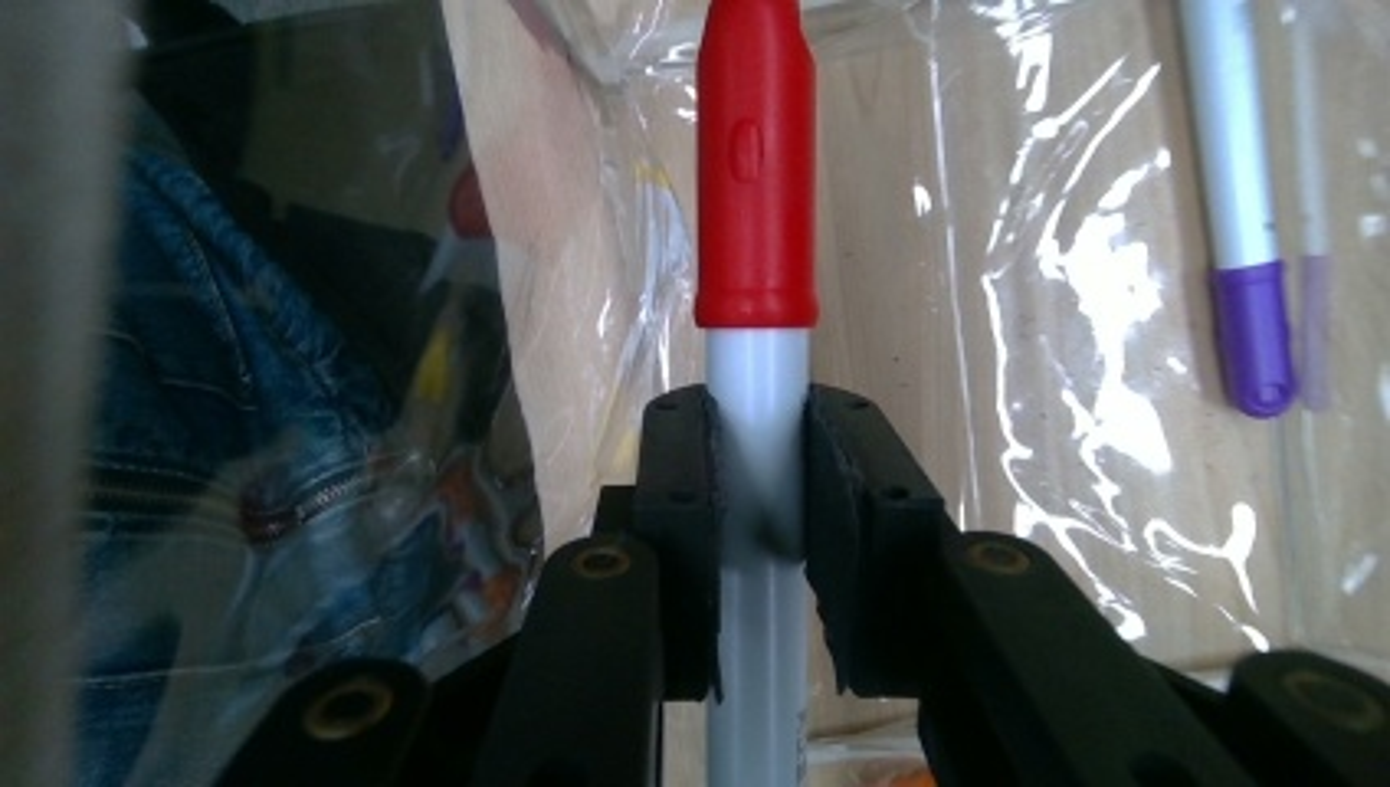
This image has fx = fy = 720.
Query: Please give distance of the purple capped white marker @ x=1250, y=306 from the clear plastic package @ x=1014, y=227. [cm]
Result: 6.9 cm.
